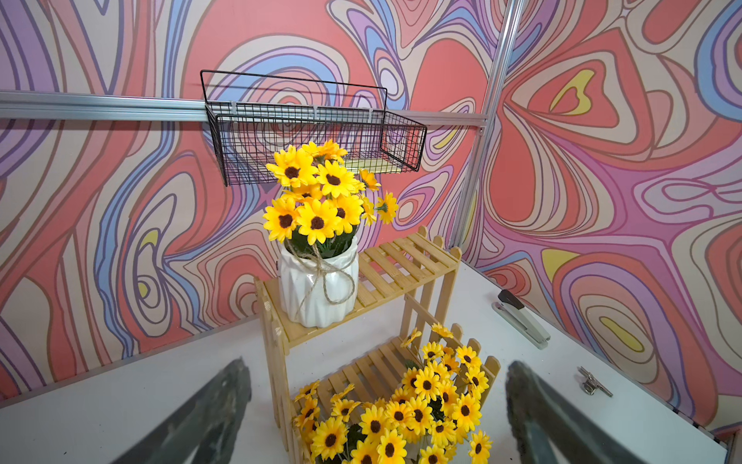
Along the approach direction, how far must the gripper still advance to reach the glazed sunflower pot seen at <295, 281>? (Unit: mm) 145 mm
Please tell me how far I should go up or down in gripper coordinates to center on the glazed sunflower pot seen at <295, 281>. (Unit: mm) 72 mm down
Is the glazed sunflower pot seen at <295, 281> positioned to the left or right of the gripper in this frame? Left
